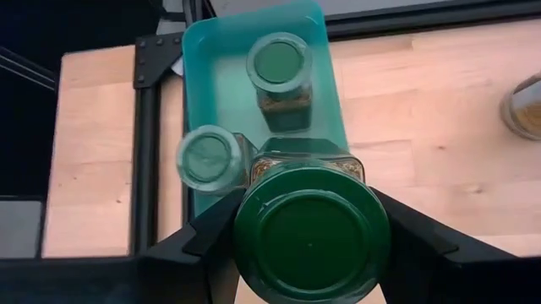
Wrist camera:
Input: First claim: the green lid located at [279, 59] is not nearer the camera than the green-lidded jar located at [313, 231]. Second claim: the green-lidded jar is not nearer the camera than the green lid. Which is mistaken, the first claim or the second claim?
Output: the second claim
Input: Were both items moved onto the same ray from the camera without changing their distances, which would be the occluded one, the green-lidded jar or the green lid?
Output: the green lid
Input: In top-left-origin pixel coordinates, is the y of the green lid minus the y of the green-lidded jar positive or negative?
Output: negative
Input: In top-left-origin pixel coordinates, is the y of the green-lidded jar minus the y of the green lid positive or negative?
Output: positive
